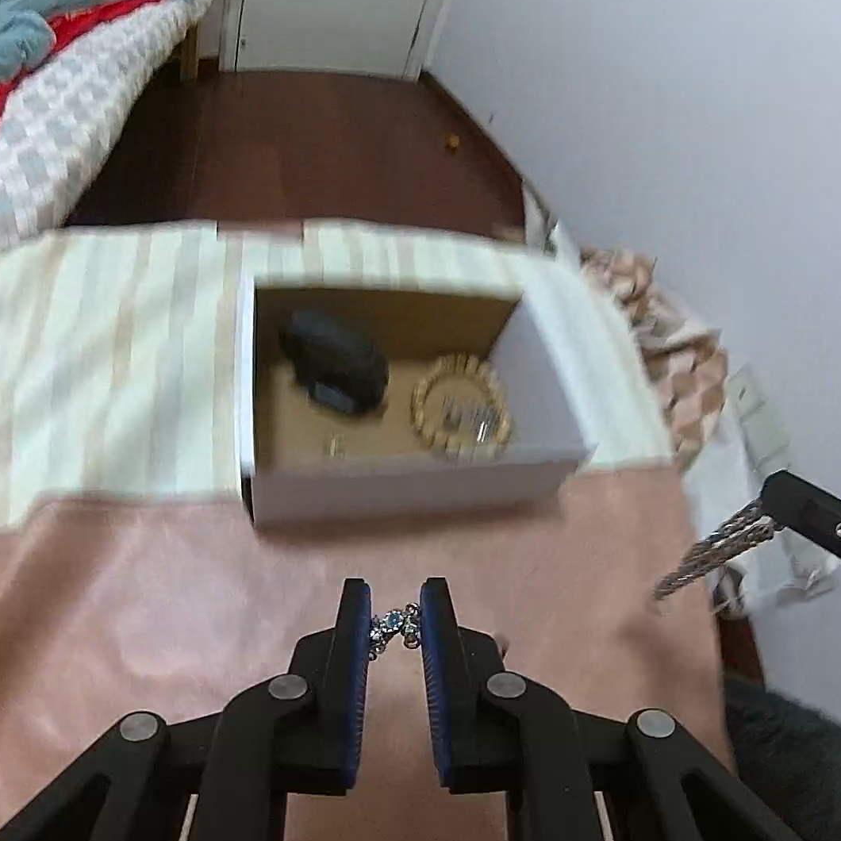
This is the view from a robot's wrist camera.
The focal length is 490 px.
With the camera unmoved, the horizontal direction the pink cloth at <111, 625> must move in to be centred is right.
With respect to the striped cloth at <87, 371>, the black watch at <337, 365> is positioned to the right in the frame.
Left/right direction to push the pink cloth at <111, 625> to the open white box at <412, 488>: right.
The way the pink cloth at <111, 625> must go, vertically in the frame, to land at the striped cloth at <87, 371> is up.
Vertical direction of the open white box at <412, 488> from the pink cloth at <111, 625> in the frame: up
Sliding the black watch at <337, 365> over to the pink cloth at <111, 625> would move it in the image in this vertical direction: down.
